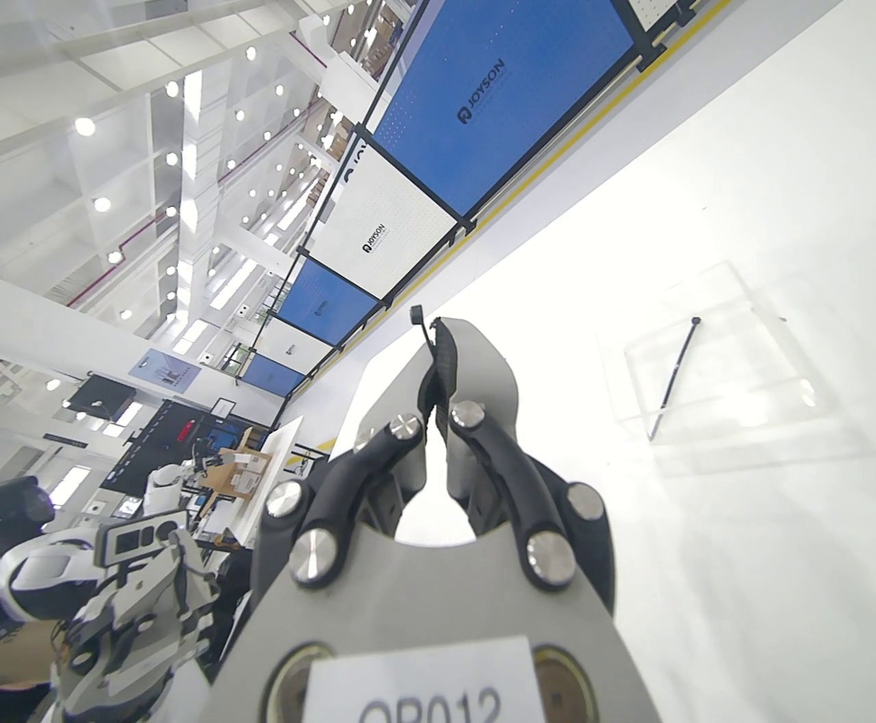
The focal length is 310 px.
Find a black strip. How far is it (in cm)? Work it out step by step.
Pixel: (360, 129)
Edges: (355, 126), (462, 222)
Apparent size = sqrt((462 - 355)**2 + (222 - 126)**2) = 144 px
True size ~ 104.5 cm
Depth = focal length * true size / apparent size = 310 * 104.5 / 144 = 225.0 cm
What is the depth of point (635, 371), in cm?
25.8
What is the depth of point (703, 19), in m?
1.408
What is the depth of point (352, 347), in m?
3.765
